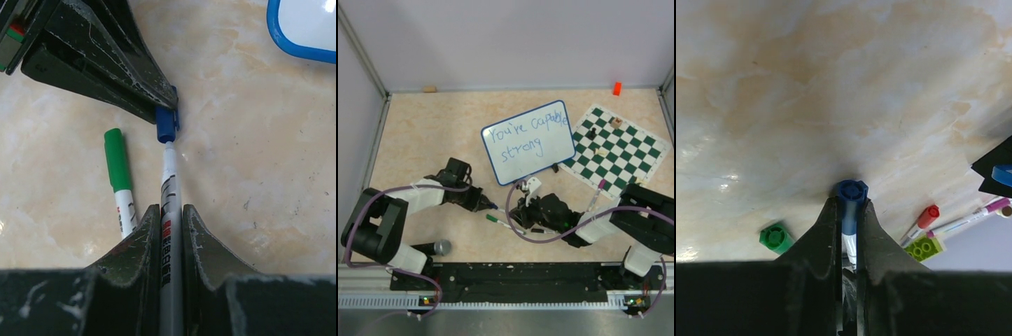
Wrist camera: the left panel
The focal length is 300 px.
Quick one: depth of the green marker at (117, 172)?
Answer: about 18.7 cm
Quick one: depth of pixel (75, 29)?
Answer: about 13.7 cm
Quick one: depth of pixel (225, 221)?
Answer: about 16.3 cm
Quick one: depth of pixel (186, 158)?
Answer: about 18.3 cm
Quick one: depth of pixel (221, 268)?
Answer: about 7.4 cm
Quick one: depth of pixel (196, 68)?
Answer: about 19.9 cm
Say the depth of pixel (107, 85).
Answer: about 16.6 cm
Estimate how far from the lens pixel (31, 178) is.
Answer: about 22.4 cm
